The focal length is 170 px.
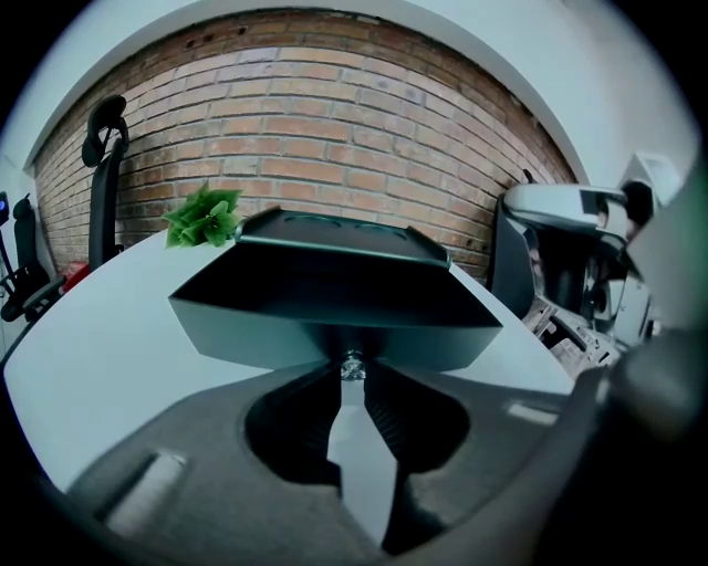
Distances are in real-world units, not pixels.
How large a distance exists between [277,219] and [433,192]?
489 millimetres

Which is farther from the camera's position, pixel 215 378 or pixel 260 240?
pixel 260 240

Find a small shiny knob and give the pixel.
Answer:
[352,364]

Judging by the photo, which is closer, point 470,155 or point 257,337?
point 257,337

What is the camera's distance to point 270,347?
0.10m

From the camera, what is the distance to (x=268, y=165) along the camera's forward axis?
14.43 inches

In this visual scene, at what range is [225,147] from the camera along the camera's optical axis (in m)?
0.31

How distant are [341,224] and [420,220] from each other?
1.279 feet

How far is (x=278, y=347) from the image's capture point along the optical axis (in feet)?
0.34

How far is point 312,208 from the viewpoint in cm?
45.1

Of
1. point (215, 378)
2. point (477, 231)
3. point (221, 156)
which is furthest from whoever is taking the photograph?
point (477, 231)

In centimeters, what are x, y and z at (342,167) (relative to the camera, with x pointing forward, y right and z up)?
(40.4, -3.4, 31.1)

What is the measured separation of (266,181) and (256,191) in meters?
0.04

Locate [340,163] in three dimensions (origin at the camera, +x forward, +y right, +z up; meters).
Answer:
(0.397, -0.040, 0.321)

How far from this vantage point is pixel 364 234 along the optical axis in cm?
21.6

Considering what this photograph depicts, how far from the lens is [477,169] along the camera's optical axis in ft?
1.44

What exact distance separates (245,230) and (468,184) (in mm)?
662

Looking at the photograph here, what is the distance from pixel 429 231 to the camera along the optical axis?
545mm
